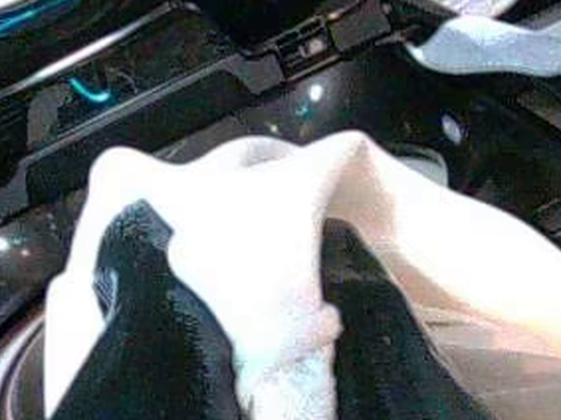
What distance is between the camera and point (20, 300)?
661 mm

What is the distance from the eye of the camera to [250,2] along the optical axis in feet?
2.216

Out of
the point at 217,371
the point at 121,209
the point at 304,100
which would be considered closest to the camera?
the point at 217,371

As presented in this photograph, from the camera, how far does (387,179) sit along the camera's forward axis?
111mm

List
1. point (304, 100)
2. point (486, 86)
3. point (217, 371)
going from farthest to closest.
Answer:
point (304, 100) → point (486, 86) → point (217, 371)

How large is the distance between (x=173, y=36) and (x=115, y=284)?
629mm

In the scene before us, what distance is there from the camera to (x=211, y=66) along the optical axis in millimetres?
687

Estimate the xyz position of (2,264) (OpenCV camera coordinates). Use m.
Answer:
(-0.246, 0.048, 0.686)

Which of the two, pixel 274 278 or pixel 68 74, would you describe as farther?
pixel 68 74

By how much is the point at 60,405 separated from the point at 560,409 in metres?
0.049

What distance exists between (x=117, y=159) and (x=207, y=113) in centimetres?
58.9

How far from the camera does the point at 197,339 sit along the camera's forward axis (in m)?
0.067

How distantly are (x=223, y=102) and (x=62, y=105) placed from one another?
0.471 feet

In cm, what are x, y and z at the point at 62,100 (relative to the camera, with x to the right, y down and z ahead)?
(-19.4, -9.8, 69.1)

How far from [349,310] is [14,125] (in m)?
0.665

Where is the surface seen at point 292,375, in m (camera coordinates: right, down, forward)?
(0.001, 0.013, 0.066)

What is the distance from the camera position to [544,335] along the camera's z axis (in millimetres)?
117

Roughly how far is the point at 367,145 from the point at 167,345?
52mm

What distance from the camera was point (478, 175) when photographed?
52.7 centimetres

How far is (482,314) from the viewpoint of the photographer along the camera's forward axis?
115 mm

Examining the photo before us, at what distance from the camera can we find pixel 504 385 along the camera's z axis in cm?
8.6

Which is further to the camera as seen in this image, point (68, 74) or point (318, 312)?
point (68, 74)

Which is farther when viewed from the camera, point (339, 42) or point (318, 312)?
point (339, 42)
